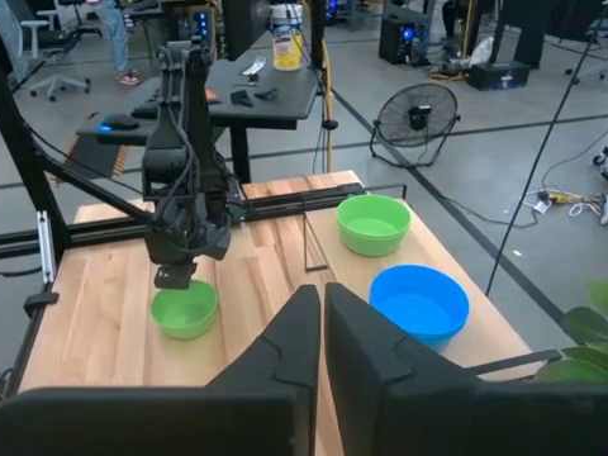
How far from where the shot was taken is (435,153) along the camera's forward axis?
308.3 cm

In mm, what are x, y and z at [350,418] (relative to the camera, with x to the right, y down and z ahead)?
(9, 37, 79)

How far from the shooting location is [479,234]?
2.298m

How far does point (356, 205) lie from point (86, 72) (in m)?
5.225

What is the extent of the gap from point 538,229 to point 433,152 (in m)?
1.009

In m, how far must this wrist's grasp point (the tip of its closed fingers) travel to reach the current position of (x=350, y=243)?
0.563

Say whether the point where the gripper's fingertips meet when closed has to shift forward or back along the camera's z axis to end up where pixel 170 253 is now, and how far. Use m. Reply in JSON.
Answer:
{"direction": "forward", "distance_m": 0.500}

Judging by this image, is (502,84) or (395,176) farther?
(502,84)

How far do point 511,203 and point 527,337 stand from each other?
3.472ft

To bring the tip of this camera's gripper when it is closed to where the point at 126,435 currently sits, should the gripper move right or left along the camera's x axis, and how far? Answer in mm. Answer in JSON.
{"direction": "left", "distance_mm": 20}

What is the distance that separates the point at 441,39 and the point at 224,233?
16.609ft

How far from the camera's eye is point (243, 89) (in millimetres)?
1347

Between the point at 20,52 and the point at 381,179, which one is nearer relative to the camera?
the point at 381,179

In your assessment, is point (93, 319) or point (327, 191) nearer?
point (93, 319)

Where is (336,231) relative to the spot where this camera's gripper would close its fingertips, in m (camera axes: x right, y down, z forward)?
(0.050, -0.013, 0.610)

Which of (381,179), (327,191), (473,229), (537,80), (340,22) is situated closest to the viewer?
(327,191)

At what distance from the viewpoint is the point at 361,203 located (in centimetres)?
70.6

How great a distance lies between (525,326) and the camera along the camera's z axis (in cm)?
180.7

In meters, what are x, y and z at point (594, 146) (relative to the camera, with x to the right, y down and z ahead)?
(2.181, -0.614, 3.179)

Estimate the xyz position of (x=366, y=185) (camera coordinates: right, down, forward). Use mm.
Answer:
(409, -280, 2742)

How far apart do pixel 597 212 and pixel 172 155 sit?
8.874ft

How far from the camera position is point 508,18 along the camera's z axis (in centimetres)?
433.4

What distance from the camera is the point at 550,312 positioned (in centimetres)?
187.6

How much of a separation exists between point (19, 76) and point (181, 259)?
5.244m

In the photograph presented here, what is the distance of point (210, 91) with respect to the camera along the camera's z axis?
1.325m

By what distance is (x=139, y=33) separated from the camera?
4.631 meters

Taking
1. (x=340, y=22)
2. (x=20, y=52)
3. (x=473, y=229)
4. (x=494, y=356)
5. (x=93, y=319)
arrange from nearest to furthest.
(x=494, y=356) < (x=93, y=319) < (x=473, y=229) < (x=20, y=52) < (x=340, y=22)
